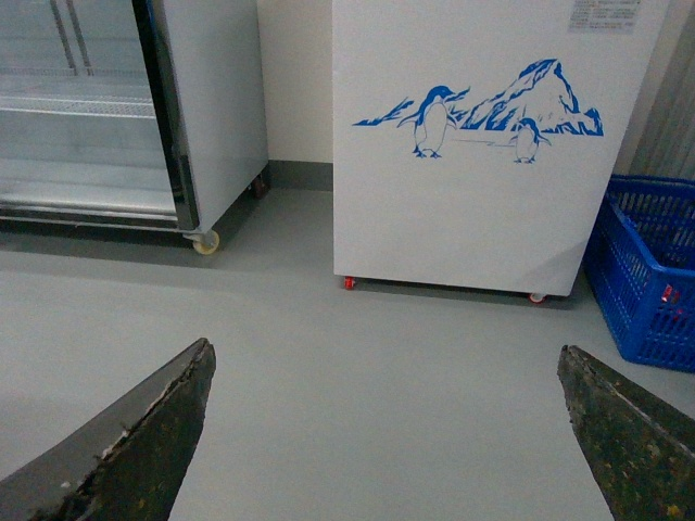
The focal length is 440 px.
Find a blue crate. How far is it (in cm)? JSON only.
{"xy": [641, 250], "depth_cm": 71.2}
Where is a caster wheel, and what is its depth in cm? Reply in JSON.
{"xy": [206, 249], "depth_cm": 105.8}
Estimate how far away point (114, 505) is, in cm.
6.5
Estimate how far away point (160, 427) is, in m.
0.076
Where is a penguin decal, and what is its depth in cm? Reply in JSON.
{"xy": [432, 118], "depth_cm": 71.3}
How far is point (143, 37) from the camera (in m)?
0.738
